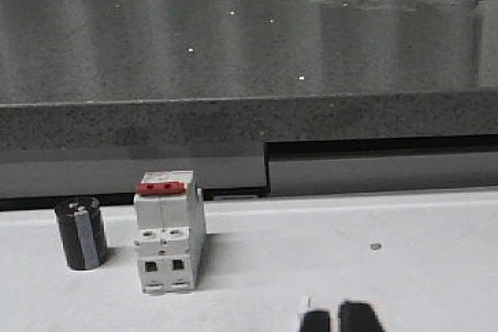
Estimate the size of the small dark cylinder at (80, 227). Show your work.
Actual size ≈ 5.2 cm
Edge pixels: (75, 197), (88, 268)
Size in the image = √((88 - 75)² + (268 - 197)²) = 72 px
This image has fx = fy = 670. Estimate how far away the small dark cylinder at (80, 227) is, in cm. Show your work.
Distance = focal length × actual size / size in the image = 670 × 5.2 / 72 = 48.4 cm
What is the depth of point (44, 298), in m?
0.459
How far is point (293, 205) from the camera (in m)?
0.571
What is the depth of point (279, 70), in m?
0.617
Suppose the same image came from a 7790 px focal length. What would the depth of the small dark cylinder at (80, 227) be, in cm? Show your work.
Distance = focal length × actual size / size in the image = 7790 × 5.2 / 72 = 562.6 cm
